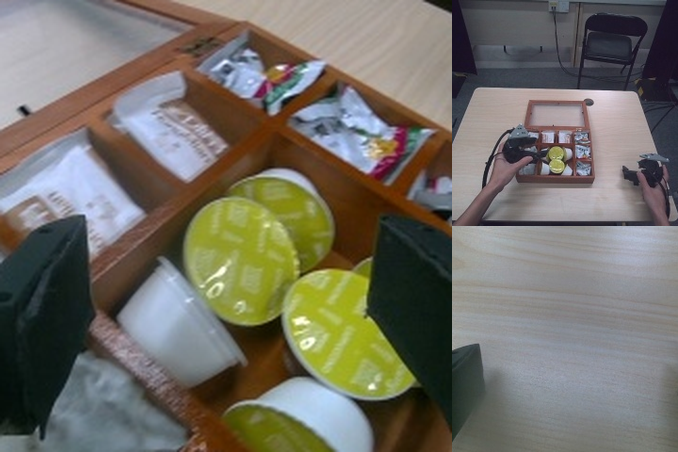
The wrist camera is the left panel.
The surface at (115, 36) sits 32.6 centimeters from the camera.
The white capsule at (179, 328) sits 15.4 centimeters from the camera.
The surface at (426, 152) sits 22.8 centimeters from the camera.
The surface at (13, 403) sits 6.6 centimeters from the camera.
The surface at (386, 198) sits 20.4 centimeters from the camera.
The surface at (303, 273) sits 22.0 centimeters from the camera.
